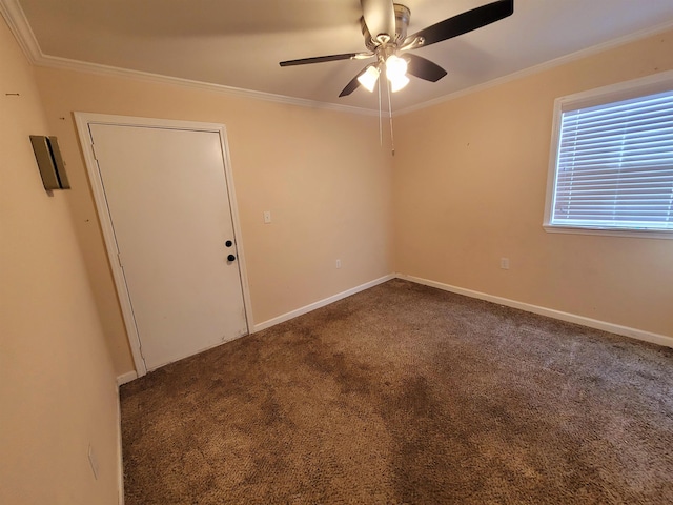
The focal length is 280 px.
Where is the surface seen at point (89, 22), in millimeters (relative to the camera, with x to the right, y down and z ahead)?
(-1341, -1249, 1524)

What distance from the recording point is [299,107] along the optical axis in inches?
117

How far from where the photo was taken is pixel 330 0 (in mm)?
1450

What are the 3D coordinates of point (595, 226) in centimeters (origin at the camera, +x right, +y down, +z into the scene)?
(226, -23, 245)

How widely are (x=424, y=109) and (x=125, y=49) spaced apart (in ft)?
9.79

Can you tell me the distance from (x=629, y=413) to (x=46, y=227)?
10.9 ft

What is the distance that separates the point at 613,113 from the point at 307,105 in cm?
270

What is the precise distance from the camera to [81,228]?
80.2 inches

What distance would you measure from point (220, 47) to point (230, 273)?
1.80 meters

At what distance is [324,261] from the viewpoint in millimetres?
3469

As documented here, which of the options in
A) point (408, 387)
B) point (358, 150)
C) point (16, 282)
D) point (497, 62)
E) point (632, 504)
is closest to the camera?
point (16, 282)

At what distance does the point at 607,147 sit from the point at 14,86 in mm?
3874

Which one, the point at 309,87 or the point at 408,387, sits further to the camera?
the point at 309,87

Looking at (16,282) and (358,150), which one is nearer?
(16,282)

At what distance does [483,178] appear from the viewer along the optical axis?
3.09 meters

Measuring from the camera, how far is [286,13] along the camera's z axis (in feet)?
5.07

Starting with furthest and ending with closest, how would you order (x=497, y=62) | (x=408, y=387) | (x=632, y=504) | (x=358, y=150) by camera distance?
(x=358, y=150)
(x=497, y=62)
(x=408, y=387)
(x=632, y=504)

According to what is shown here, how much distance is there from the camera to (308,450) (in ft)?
5.21

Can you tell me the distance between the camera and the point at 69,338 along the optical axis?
49.4 inches

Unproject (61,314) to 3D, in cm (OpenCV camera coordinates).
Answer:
(-120, 27, 123)

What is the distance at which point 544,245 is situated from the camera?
279 cm

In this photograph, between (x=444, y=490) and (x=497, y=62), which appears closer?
(x=444, y=490)

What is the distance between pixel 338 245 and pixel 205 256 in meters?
1.59
